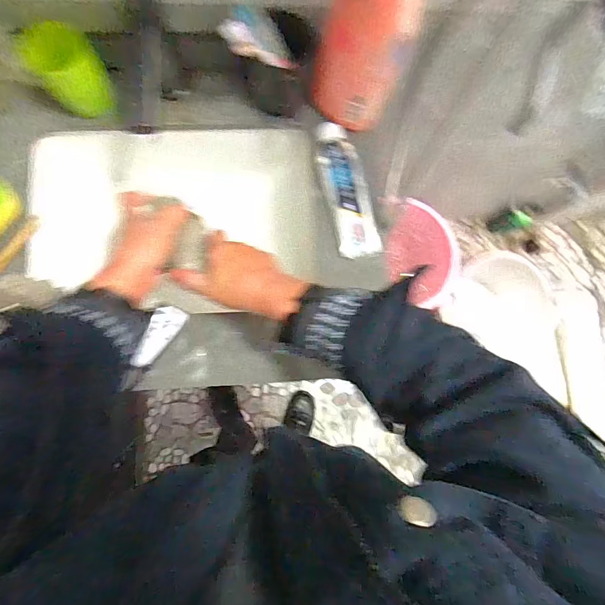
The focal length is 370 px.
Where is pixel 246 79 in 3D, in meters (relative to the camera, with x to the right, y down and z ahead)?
(-0.078, -0.309, 0.515)

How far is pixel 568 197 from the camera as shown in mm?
952

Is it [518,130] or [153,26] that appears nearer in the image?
[153,26]

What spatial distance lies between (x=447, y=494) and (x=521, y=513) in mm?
34

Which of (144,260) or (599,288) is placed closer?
(144,260)

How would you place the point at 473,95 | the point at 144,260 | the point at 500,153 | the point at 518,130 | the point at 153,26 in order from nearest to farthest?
the point at 144,260
the point at 153,26
the point at 518,130
the point at 473,95
the point at 500,153

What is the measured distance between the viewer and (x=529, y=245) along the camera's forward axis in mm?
1238

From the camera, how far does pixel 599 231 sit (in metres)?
1.328

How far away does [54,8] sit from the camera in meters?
0.428

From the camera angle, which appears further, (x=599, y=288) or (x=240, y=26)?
(x=599, y=288)

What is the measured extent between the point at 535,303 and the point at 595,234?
0.458 m

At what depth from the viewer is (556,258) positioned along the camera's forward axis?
4.248 ft

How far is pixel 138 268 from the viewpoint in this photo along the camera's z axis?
36.7 centimetres

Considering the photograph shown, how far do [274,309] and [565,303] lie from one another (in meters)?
1.302

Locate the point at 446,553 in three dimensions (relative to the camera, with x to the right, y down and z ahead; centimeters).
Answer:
(6.0, 10.5, 15.6)

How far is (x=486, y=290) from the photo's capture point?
122.8 centimetres

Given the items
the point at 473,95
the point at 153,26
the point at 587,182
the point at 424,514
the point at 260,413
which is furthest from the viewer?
the point at 260,413

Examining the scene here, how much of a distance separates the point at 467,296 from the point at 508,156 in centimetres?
45.5

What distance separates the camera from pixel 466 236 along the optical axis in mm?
1292

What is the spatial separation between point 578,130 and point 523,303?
19.72 inches

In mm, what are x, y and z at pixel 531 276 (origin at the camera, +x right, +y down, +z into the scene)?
(676, -75, 1099)

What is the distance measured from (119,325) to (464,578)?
305mm

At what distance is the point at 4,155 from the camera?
526 millimetres
